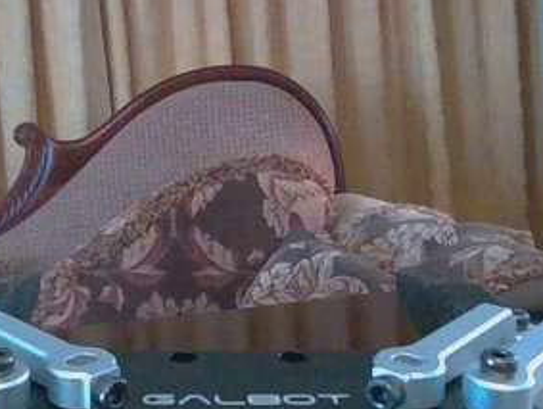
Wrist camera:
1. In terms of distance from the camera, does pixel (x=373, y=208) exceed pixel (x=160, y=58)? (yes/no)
no
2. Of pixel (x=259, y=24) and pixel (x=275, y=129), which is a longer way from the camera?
Comparing pixel (x=259, y=24) with pixel (x=275, y=129), the object at greater depth is pixel (x=259, y=24).
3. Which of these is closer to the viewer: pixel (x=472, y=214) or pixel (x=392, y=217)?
Between pixel (x=392, y=217) and pixel (x=472, y=214), the nearer to the camera turns out to be pixel (x=392, y=217).
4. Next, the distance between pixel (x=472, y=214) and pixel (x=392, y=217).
The distance separating pixel (x=472, y=214) and pixel (x=392, y=217) is roughly 122 cm.
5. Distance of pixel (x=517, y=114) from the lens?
From where the picture was taken, pixel (x=517, y=114) is about 279 cm away.
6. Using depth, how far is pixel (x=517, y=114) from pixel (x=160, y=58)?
The Euclidean distance from pixel (x=517, y=114) to pixel (x=160, y=58) measures 130 cm.
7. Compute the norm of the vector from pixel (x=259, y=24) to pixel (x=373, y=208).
The actual distance between pixel (x=259, y=24) and pixel (x=373, y=208) is close to 102 cm.
